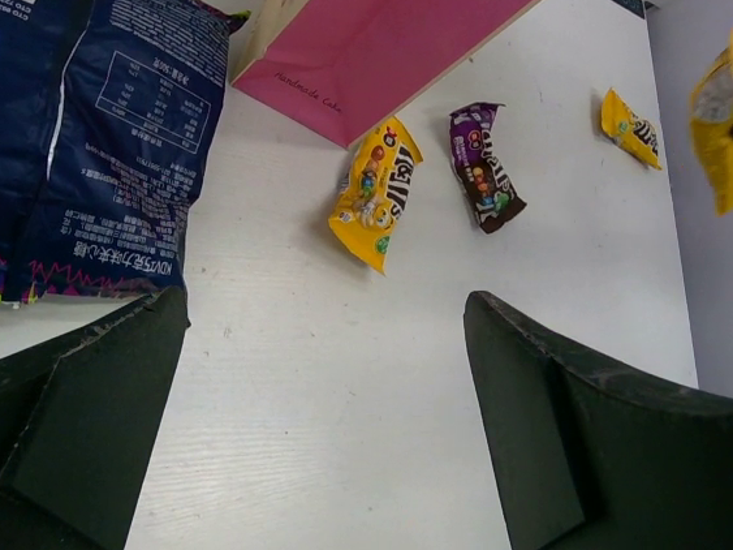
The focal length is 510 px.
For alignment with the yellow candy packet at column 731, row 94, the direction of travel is right.
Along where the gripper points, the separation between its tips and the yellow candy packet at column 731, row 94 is eighteen centimetres.
